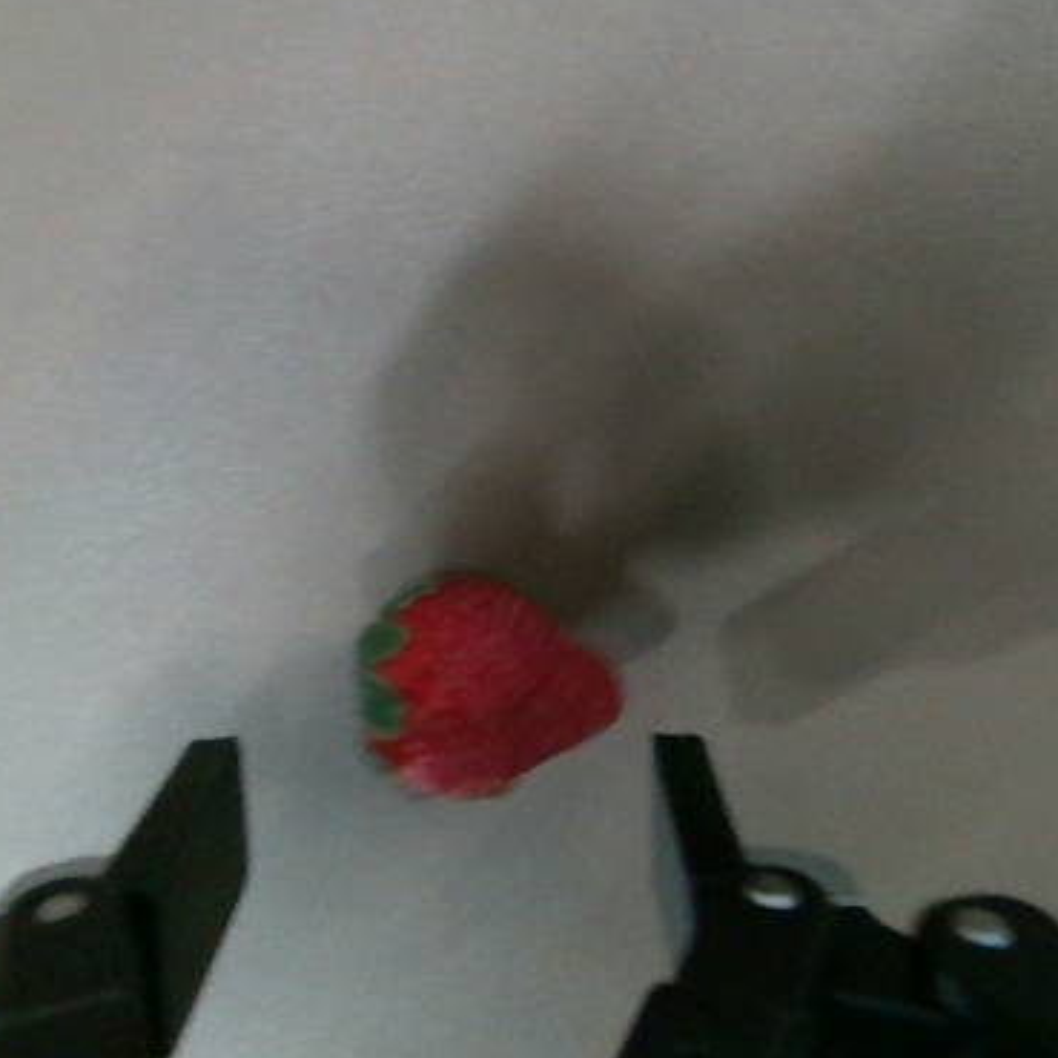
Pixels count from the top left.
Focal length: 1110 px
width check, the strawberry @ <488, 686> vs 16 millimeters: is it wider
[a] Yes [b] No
[a] Yes
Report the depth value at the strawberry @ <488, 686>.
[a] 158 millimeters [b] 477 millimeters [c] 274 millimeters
[a] 158 millimeters
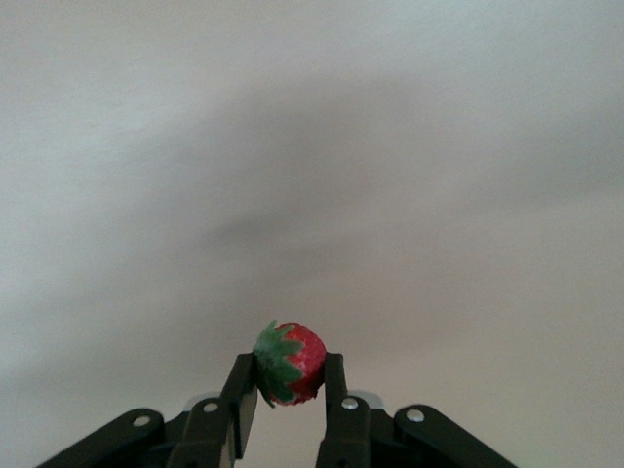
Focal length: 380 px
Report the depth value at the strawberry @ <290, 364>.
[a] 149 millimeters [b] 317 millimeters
[a] 149 millimeters
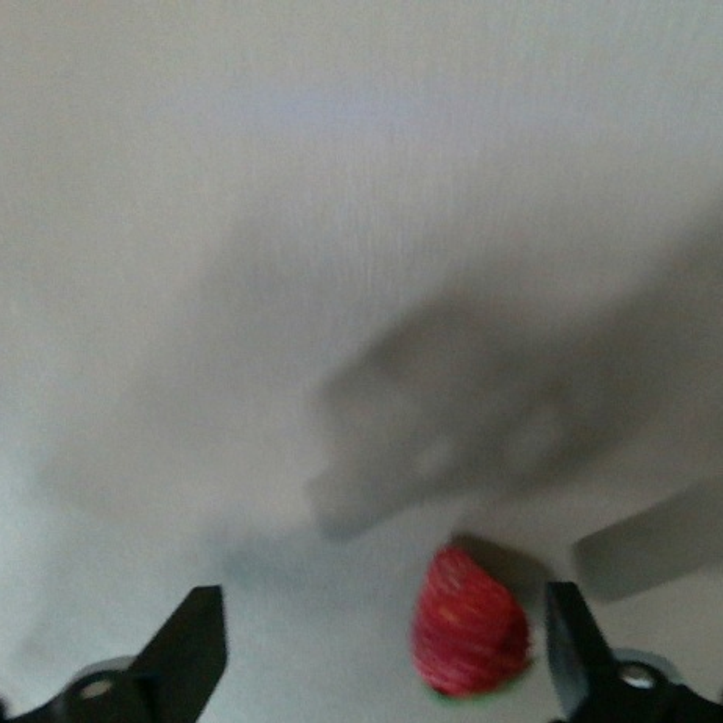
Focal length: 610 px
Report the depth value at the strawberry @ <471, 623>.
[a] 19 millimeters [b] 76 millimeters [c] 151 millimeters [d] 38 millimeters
[c] 151 millimeters
